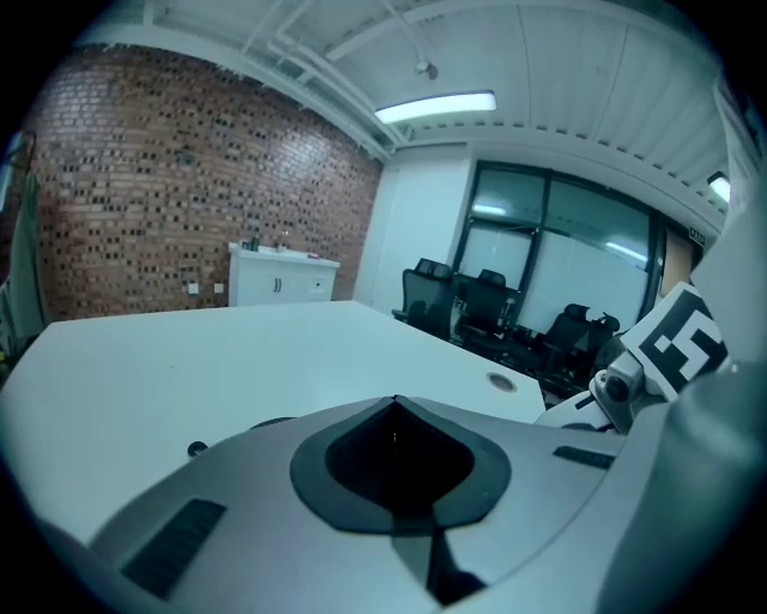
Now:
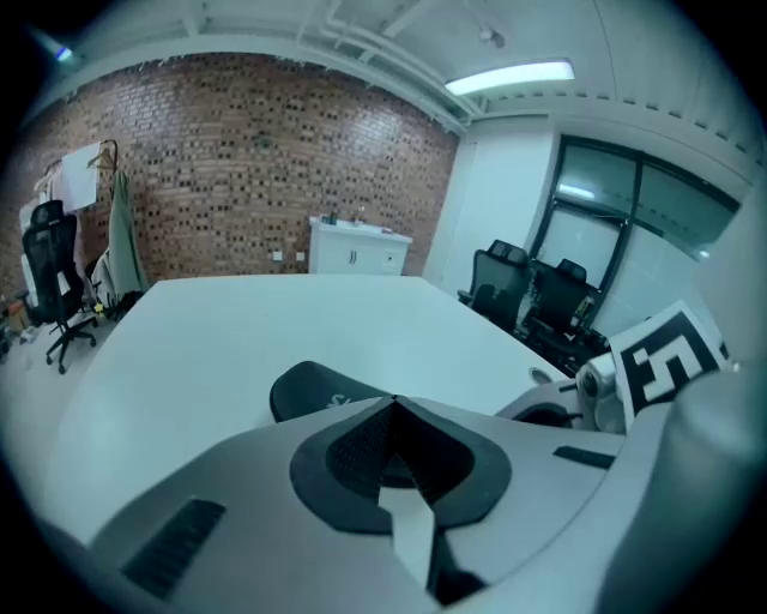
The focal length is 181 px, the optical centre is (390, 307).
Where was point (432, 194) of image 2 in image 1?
[357, 219]
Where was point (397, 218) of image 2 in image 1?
[322, 243]
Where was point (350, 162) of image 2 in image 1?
[275, 184]
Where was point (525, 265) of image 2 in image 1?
[450, 279]
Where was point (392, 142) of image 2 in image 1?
[319, 166]
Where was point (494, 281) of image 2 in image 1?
[424, 296]
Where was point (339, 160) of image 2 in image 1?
[264, 181]
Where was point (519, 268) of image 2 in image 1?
[445, 282]
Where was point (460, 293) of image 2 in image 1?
[394, 312]
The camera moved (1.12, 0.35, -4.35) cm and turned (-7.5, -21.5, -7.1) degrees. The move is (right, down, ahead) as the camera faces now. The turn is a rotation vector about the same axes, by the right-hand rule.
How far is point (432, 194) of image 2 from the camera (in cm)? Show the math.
Same point in image 1: (357, 219)
Lens distortion: too large to triangulate
Estimated depth ≈ 225.1 cm
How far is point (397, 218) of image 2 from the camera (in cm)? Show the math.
Same point in image 1: (322, 243)
Lens distortion: small
With the camera's turn undone = (322, 243) rotated by (7.5, 21.5, 7.1) degrees = (401, 216)
Shift in x = 401 - 397 = 4 px, too small to triangulate
Estimated depth ≈ 218.4 cm
